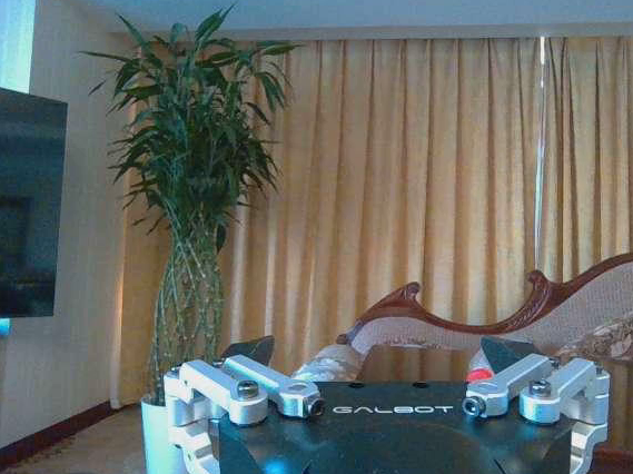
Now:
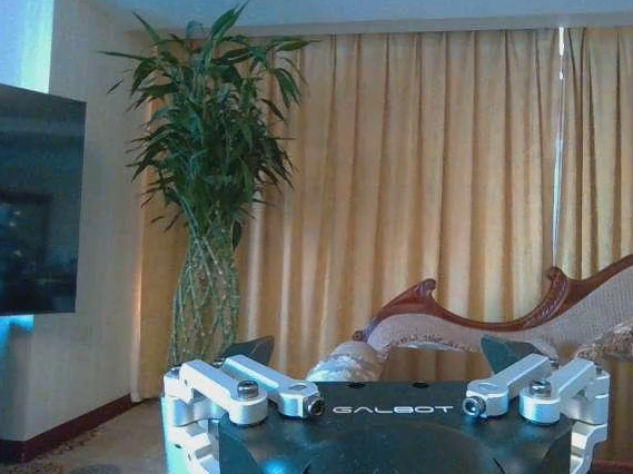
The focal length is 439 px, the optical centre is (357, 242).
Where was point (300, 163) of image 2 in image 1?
[285, 166]
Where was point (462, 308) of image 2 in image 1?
[445, 311]
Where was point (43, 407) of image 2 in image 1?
[18, 414]
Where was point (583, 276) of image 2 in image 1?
[564, 280]
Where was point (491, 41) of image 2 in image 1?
[474, 49]
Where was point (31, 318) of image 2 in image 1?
[7, 322]
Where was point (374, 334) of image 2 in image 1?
[358, 337]
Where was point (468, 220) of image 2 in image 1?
[452, 225]
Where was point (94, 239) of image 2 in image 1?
[74, 242]
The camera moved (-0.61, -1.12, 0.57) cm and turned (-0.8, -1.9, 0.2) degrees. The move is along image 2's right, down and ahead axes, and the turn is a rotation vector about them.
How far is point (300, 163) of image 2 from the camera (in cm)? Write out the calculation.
Match in image 1: (285, 166)
Lens distortion: small
Corrected for the turn = (285, 166) rotated by (0.8, 1.9, -0.2) degrees = (299, 160)
Parallax in y = 160 - 163 = -3 px, too small to triangulate
Depth ~ 261.9 cm
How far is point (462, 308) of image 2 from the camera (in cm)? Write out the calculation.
Match in image 1: (445, 311)
Lens distortion: small
Corrected for the turn = (445, 311) rotated by (0.8, 1.9, -0.2) degrees = (460, 305)
Parallax in y = 305 - 308 = -3 px, too small to triangulate
Depth ~ 245.3 cm
